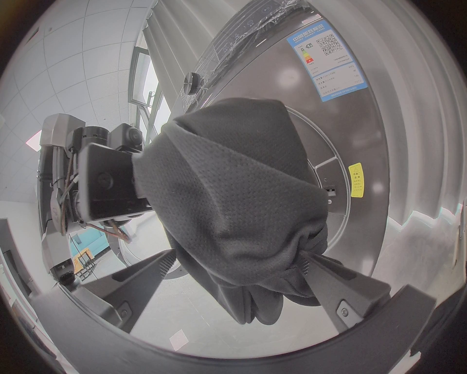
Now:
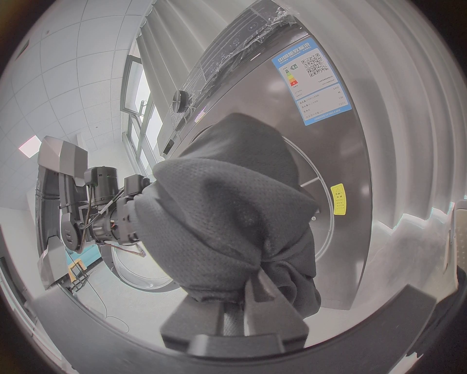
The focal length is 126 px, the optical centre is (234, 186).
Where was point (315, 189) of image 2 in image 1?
[331, 170]
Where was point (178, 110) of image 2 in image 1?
[189, 92]
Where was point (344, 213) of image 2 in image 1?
[361, 196]
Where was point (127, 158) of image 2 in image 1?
hidden
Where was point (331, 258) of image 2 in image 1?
[344, 246]
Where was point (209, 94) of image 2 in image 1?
[222, 73]
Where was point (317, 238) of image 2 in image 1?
[331, 224]
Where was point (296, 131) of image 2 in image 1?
[313, 108]
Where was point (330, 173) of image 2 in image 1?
[347, 152]
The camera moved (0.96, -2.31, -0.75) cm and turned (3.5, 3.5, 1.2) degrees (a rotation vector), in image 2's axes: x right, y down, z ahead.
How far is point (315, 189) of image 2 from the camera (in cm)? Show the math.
In image 1: (331, 170)
Lens distortion: too large to triangulate
Depth ≈ 18.4 cm
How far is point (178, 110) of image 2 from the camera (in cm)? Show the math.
In image 1: (189, 92)
Lens distortion: too large to triangulate
Depth ≈ 26.8 cm
